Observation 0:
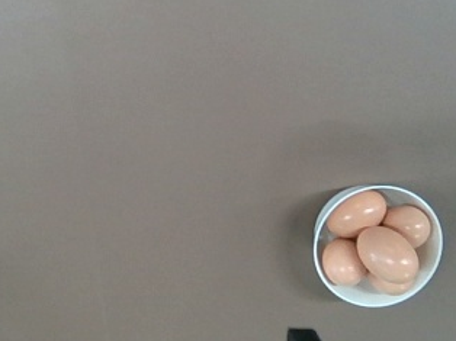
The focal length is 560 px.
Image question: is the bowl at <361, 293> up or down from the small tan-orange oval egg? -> down
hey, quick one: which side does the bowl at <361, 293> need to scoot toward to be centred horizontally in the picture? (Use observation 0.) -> left
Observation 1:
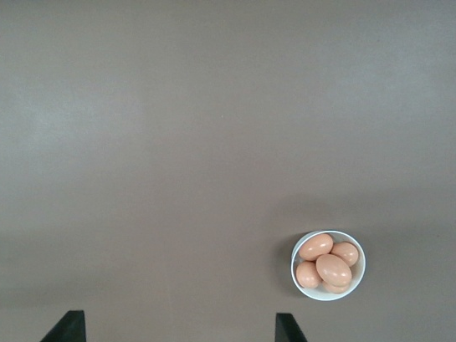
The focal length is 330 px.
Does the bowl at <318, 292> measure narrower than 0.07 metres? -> no
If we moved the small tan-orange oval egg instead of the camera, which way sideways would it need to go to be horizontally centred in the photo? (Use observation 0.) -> left
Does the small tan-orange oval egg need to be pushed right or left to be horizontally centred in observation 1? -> left
